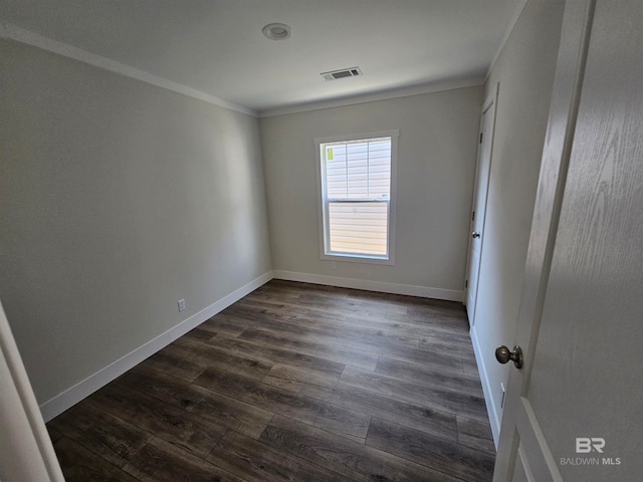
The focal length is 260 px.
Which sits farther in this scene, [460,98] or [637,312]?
[460,98]

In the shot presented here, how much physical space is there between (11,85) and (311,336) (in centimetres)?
272

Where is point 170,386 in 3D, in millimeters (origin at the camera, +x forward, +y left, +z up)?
(1972, 1168, -1122)

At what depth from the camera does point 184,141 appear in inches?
99.3

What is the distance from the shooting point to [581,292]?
51 centimetres

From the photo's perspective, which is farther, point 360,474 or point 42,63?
point 42,63

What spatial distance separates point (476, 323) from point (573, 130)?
2096mm

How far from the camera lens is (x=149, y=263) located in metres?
2.28

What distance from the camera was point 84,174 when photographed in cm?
182

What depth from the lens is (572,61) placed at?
0.59 meters

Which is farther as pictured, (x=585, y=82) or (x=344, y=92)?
(x=344, y=92)

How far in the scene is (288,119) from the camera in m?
3.39

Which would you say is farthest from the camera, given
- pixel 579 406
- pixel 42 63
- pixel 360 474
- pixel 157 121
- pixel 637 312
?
pixel 157 121

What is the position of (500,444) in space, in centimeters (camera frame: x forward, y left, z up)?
(89, -62, -71)

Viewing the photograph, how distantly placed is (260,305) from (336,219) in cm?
152

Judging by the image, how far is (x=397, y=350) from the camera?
7.43ft

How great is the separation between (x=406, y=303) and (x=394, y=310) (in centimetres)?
24

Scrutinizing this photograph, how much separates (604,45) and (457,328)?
2.55 meters

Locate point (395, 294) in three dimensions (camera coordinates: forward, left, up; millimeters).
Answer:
(3342, -967, -704)

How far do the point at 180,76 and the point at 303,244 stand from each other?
2.35 m

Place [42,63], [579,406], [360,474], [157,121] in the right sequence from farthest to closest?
[157,121] > [42,63] > [360,474] > [579,406]

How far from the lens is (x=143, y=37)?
166 centimetres

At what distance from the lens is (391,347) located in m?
2.31
